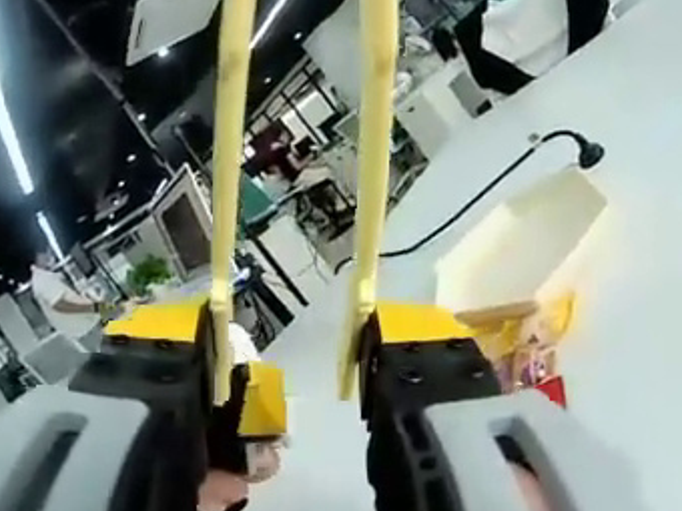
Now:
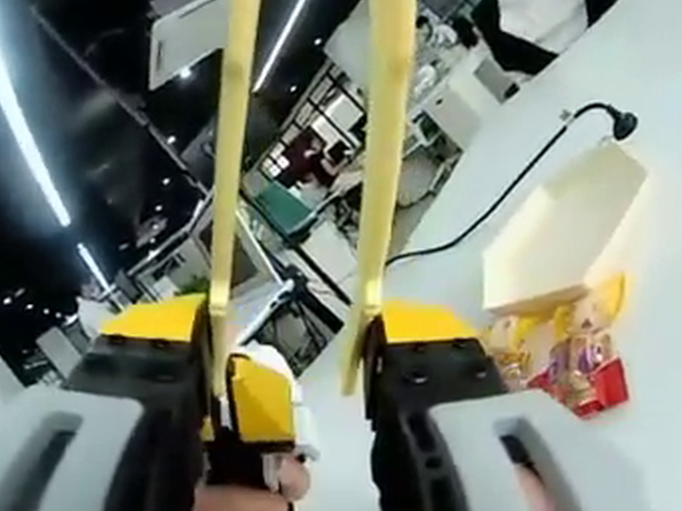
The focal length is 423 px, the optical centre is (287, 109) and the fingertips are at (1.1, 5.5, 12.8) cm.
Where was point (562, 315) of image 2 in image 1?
[509, 329]
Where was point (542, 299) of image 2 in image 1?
[492, 311]
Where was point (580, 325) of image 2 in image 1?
[526, 340]
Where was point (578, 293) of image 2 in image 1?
[528, 309]
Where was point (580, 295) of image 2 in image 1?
[529, 311]
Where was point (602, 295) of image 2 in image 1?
[550, 313]
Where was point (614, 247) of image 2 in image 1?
[568, 268]
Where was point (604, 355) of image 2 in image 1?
[547, 371]
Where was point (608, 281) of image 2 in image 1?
[558, 300]
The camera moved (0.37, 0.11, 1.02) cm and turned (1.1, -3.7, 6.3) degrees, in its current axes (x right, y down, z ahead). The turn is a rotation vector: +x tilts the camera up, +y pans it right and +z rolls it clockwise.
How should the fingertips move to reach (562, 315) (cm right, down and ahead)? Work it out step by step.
In image 1: (509, 329)
Lens distortion: too large to triangulate
Depth by eye ≈ 24.2 cm
Right of the camera ≈ 20.9 cm
Down from the camera ≈ 15.7 cm
Offset = (right, down, depth) - fingertips = (20.9, 15.7, 24.2) - (1.1, 5.5, 12.8) = (19.8, 10.2, 11.4) cm
Would closing now pinch that exact spot? no
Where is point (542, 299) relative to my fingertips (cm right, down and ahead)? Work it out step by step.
In image 1: (492, 311)
Lens distortion: too large to triangulate
Depth by eye ≈ 27.0 cm
Right of the camera ≈ 20.6 cm
Down from the camera ≈ 15.4 cm
Offset = (right, down, depth) - fingertips = (20.6, 15.4, 27.0) - (1.1, 5.5, 12.8) = (19.5, 9.9, 14.2) cm
Would closing now pinch that exact spot? no
